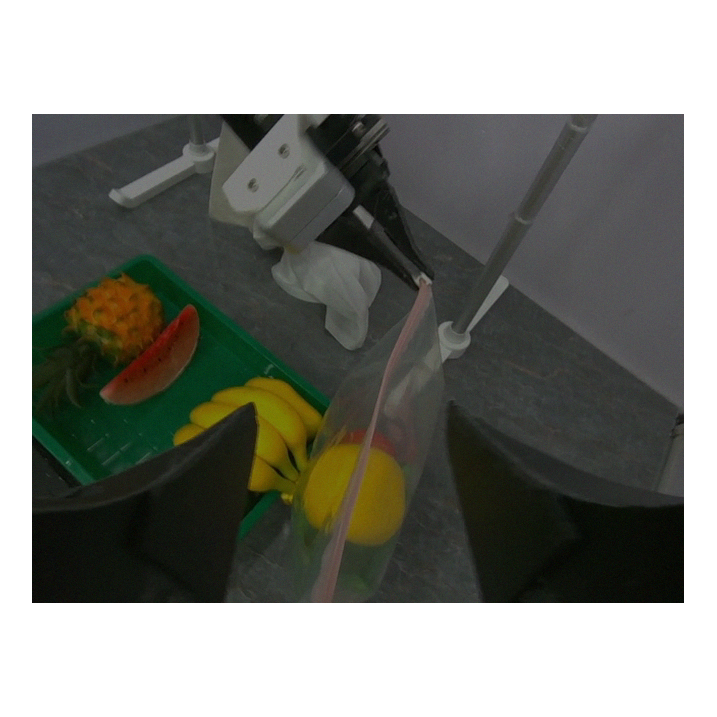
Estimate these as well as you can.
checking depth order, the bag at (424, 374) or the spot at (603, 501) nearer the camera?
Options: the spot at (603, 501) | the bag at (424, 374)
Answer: the spot at (603, 501)
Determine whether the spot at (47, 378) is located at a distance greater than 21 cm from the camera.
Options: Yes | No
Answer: Yes
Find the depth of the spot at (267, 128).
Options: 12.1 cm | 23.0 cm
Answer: 23.0 cm
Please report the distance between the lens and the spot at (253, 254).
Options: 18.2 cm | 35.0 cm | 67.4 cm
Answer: 67.4 cm
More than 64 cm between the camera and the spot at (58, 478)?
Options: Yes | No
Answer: No
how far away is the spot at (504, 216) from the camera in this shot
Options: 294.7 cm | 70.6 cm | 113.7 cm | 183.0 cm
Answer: 70.6 cm
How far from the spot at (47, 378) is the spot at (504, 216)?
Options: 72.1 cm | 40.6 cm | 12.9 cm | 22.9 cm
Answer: 72.1 cm
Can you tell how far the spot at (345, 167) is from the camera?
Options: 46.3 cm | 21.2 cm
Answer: 21.2 cm
